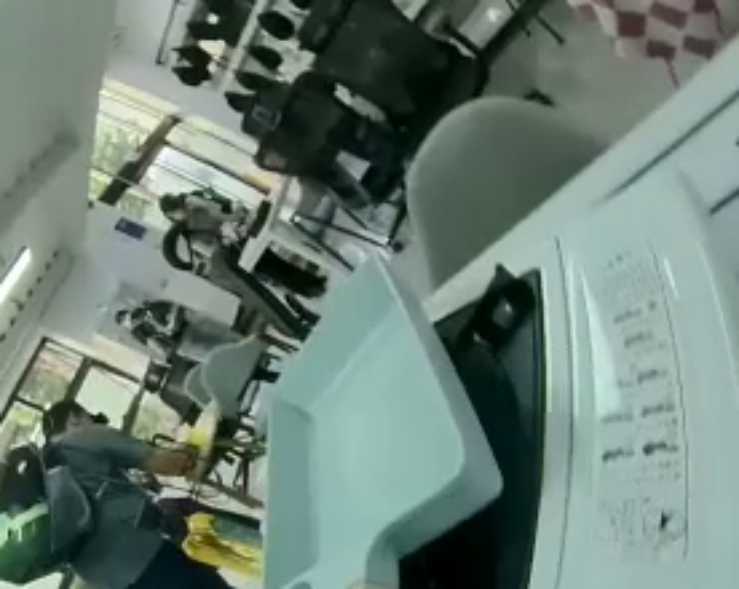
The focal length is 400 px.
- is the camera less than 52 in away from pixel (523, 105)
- yes
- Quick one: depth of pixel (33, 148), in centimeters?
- 284.6 cm, roughly.
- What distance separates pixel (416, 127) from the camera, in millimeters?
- It's 2198 mm away.
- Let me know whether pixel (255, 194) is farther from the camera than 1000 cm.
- no
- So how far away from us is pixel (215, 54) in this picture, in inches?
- Approximately 108.7 in.
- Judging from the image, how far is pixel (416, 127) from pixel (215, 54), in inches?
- The distance is about 65.3 in.
